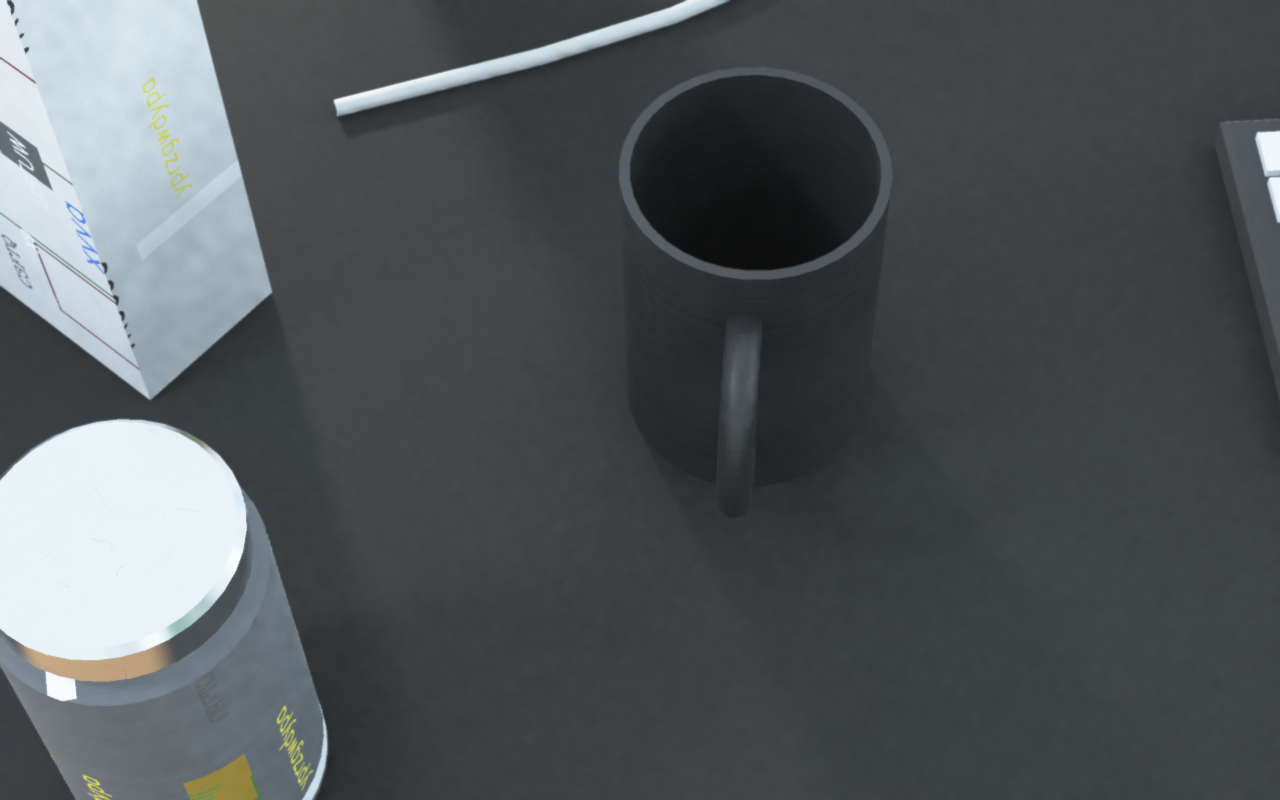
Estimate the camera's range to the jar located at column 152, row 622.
20 in

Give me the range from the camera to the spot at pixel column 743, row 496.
24 in

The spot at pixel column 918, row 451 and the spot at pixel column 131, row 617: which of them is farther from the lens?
The spot at pixel column 918, row 451

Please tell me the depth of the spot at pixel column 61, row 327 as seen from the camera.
28 in

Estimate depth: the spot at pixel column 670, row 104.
25 in

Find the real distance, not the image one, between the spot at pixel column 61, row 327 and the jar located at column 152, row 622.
9 in

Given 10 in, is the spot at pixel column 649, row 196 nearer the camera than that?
No

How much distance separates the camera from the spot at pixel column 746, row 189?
27 in

